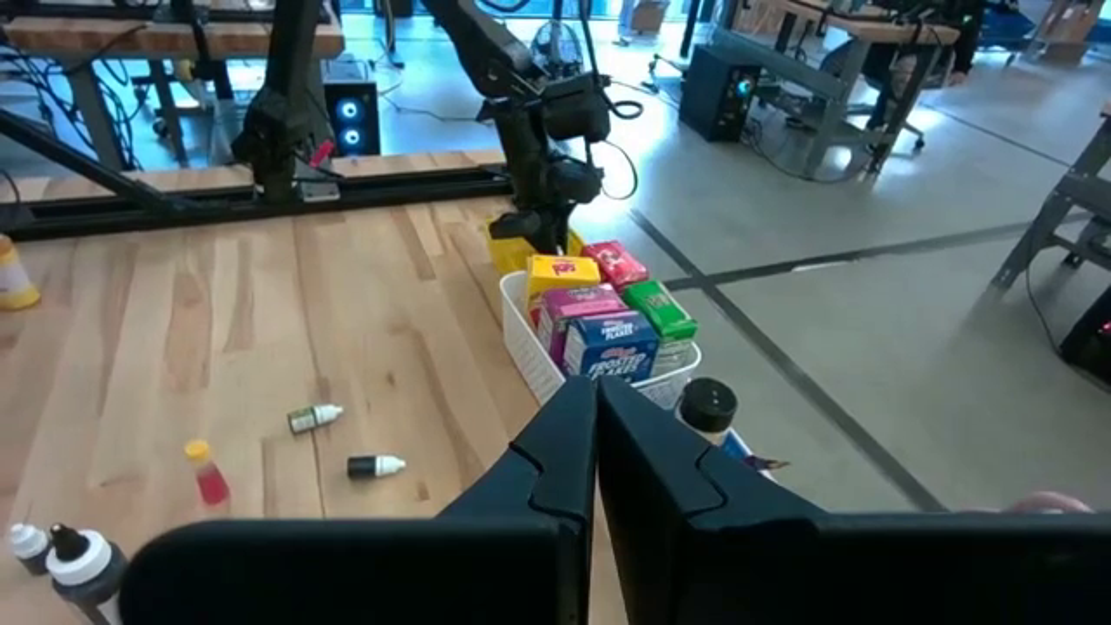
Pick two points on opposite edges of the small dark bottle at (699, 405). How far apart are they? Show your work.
Physical size ~ 4.2 cm
Opposite edges: (682, 398), (731, 419)
Apparent size = sqrt((731 - 682)**2 + (419 - 398)**2) = 53 px
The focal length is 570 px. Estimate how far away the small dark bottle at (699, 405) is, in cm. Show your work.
Distance = focal length * physical size / apparent size = 570 * 4.2 / 53 = 45.2 cm
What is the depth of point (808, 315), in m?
2.207
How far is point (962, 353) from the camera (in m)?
2.130
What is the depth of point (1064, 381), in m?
2.065
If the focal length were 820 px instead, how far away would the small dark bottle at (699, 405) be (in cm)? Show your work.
Distance = focal length * physical size / apparent size = 820 * 4.2 / 53 = 65.0 cm
